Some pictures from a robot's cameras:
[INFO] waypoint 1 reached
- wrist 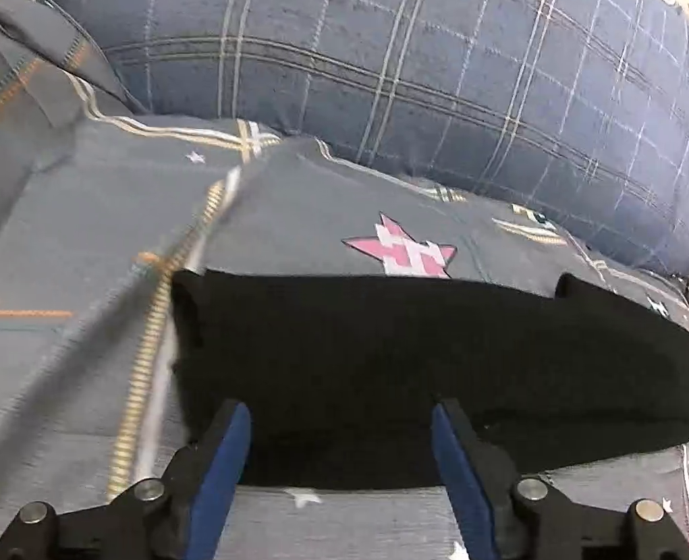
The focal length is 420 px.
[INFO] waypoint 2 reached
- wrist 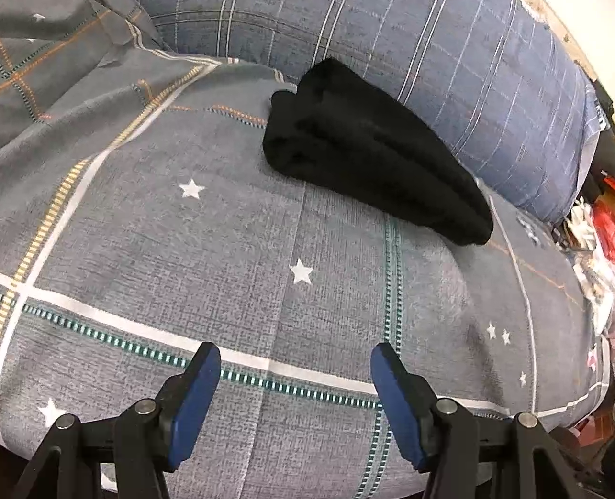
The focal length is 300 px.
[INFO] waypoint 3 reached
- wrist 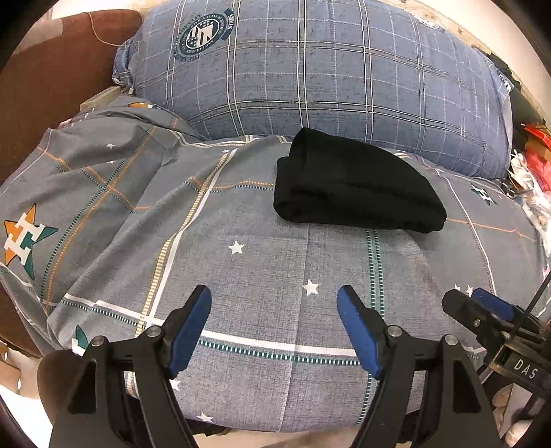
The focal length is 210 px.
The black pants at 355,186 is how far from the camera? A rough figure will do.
214 millimetres
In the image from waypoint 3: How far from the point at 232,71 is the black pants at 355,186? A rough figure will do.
394 millimetres
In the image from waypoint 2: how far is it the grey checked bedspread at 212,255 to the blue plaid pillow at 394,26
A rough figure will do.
469 millimetres
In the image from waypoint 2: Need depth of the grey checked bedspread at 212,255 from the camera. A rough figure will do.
164 millimetres
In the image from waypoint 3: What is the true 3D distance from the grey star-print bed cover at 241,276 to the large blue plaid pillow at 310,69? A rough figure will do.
446 millimetres
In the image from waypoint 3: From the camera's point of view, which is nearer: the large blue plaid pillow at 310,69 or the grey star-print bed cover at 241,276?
the grey star-print bed cover
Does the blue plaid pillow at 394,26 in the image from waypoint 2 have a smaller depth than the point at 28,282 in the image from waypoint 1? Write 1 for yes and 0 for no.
0
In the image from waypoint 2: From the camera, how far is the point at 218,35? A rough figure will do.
353 millimetres
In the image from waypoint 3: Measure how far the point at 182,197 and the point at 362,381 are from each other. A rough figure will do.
310 millimetres
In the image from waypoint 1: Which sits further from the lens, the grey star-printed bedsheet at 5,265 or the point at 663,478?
the point at 663,478
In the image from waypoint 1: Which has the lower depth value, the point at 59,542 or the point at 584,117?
the point at 59,542
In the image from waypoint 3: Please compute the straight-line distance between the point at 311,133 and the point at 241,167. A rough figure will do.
135 millimetres
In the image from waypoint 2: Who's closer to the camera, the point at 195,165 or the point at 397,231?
the point at 195,165
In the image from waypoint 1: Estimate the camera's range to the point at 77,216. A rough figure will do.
229 millimetres
